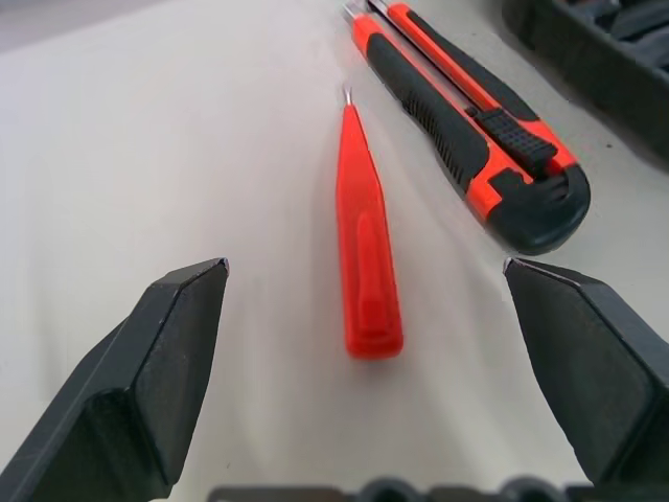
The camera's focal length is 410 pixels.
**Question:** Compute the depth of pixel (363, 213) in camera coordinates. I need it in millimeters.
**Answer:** approximately 130 millimeters

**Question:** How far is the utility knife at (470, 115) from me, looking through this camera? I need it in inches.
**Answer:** approximately 5.8 inches

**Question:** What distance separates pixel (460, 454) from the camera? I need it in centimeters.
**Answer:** approximately 10.5 centimeters

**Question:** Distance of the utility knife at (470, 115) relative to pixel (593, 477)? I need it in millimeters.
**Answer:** approximately 118 millimeters

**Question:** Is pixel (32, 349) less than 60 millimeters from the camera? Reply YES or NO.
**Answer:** NO

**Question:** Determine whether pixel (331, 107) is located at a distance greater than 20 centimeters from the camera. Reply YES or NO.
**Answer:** NO

